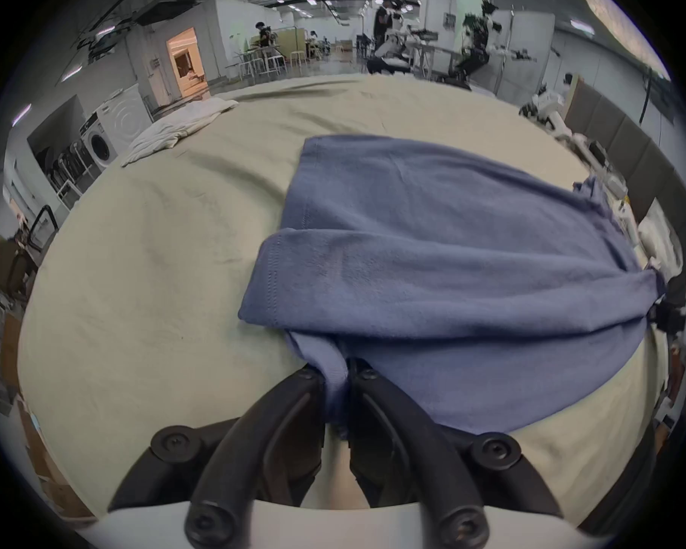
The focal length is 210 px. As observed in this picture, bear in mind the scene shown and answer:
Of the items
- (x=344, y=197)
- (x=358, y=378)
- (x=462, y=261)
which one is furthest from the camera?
(x=344, y=197)

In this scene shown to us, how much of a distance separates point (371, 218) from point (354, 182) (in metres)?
0.042

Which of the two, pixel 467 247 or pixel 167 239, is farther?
pixel 167 239

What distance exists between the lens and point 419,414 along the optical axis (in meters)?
0.061

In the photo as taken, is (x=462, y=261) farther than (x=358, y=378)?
Yes

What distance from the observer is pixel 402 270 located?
0.125 meters

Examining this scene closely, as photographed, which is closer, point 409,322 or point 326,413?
point 326,413

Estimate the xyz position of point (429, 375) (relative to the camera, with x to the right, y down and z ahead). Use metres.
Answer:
(0.047, 0.055, 0.103)

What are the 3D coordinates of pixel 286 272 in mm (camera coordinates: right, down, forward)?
(-32, -1, 120)

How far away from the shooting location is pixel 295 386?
78mm

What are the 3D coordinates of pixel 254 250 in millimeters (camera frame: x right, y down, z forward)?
(-71, -19, 162)

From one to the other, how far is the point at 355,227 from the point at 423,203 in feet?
0.209

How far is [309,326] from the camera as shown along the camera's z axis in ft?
0.352

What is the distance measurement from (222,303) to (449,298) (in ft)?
0.498

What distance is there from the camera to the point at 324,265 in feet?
0.402

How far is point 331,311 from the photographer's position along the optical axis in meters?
0.110

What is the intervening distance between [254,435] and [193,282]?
147mm

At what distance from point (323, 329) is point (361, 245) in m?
0.055

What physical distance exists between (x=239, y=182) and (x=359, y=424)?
0.250 metres

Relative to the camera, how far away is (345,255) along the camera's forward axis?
0.126 m

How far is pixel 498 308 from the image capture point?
0.111m

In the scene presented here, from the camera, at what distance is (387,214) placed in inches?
6.03

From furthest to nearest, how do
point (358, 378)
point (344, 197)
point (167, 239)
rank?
point (167, 239), point (344, 197), point (358, 378)
